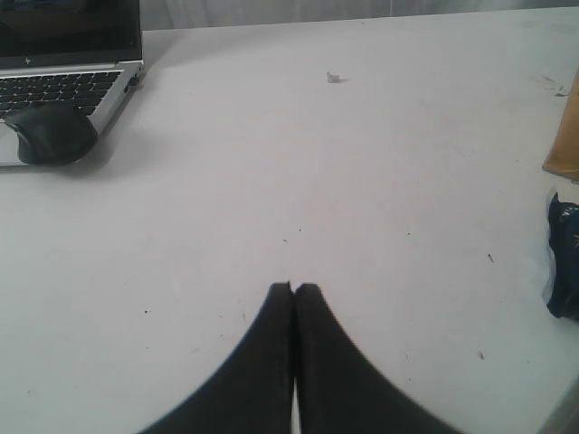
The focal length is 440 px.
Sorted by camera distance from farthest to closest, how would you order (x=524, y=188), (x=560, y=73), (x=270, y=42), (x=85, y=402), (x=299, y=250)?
(x=270, y=42), (x=560, y=73), (x=524, y=188), (x=299, y=250), (x=85, y=402)

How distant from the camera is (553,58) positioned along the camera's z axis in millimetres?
514

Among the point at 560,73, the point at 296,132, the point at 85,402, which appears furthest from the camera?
the point at 560,73

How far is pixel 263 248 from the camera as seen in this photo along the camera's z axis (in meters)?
0.314

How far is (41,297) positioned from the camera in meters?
0.294

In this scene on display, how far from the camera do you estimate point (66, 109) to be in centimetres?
38.9

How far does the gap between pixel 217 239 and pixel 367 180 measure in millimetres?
131

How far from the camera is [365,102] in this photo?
1.523 feet

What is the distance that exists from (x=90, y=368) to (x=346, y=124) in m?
0.298

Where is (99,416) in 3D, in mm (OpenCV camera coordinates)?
(-97, 113, 231)

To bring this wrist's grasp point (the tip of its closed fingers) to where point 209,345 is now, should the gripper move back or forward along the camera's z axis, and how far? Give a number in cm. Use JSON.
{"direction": "forward", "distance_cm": 13.9}

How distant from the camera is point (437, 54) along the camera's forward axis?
54.3cm

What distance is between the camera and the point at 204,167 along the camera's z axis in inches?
15.42

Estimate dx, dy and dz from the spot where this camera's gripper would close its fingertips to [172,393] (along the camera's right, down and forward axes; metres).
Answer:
(-0.063, 0.073, 0.118)

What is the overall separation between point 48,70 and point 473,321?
51.5cm

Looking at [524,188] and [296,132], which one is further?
[296,132]

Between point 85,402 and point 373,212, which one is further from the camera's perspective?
point 373,212

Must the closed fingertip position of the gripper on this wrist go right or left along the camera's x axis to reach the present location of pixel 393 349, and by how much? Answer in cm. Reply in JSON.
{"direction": "right", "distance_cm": 5.7}

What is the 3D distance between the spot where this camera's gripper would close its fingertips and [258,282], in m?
0.174

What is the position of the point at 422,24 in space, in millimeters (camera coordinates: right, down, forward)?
(186, -236, 618)

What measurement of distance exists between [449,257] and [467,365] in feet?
0.254

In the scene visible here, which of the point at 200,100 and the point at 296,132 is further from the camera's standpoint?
the point at 200,100

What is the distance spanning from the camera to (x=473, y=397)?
8.92 inches

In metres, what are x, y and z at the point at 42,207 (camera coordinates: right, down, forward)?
(-0.199, 0.009, 0.364)

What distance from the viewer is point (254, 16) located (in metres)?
0.704

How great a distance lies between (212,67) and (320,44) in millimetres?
148

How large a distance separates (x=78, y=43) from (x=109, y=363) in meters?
0.416
